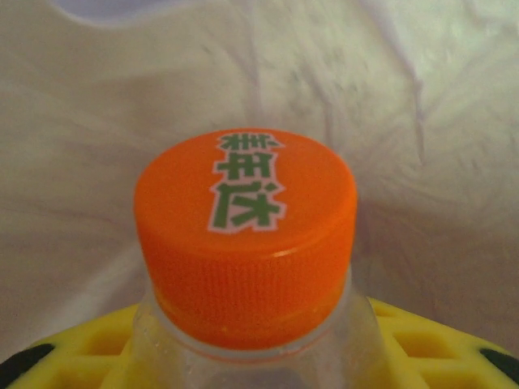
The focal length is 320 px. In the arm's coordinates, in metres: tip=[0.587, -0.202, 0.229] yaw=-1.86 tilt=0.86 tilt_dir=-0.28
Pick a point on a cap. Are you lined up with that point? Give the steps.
Cap: at (253, 258)
Going straight down, the gripper lands at: (263, 293)
Error right in the picture: about -0.001 m
Error up in the picture: about 0.002 m
Picture right, in the arm's axes = (cos(yaw), sin(yaw)) = (cos(-1.86), sin(-1.86)) = (-0.285, -0.958)
Picture up, in the arm's axes = (-sin(yaw), cos(yaw)) = (0.958, -0.285)
Move = error right * picture right + error up * picture up = -0.001 * (-0.285, -0.958) + 0.002 * (0.958, -0.285) = (0.002, 0.000) m
Goal = tip + move = (0.587, -0.202) + (0.002, 0.000) = (0.589, -0.202) m
Length of the move = sqrt(0.002^2 + 0.000^2) = 0.002 m
Lined up (within 0.02 m)? 0.002 < 0.02, so yes
